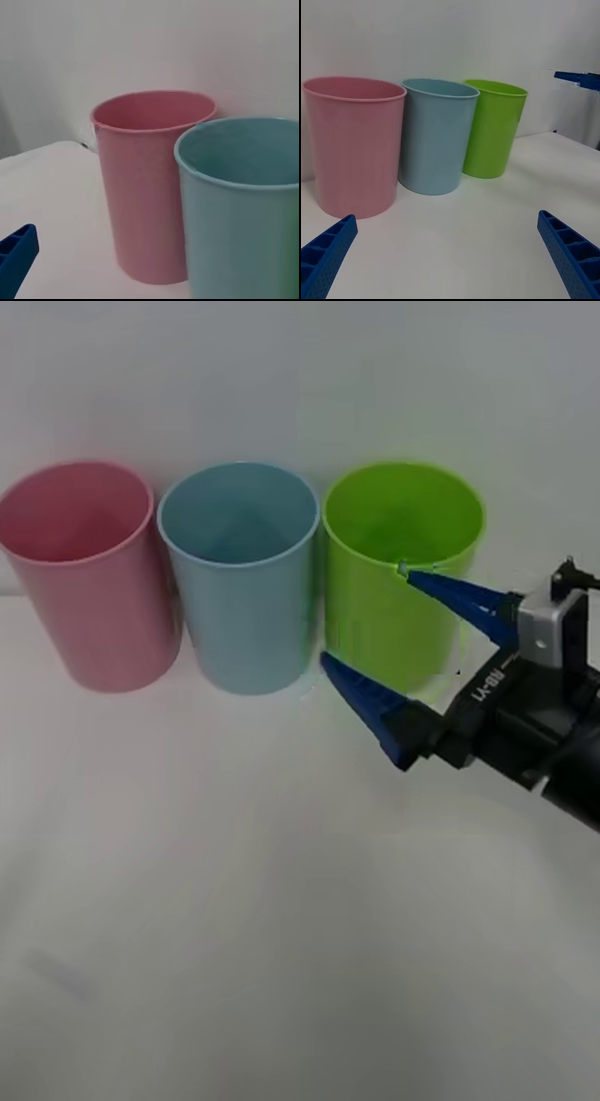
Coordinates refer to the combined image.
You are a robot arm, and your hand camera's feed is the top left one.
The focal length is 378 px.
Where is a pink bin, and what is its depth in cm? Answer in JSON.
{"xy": [147, 190], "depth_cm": 44.2}
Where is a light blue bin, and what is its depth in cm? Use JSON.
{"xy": [258, 237], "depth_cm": 30.6}
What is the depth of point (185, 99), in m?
0.546
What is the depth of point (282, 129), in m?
0.425
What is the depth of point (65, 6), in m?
0.821
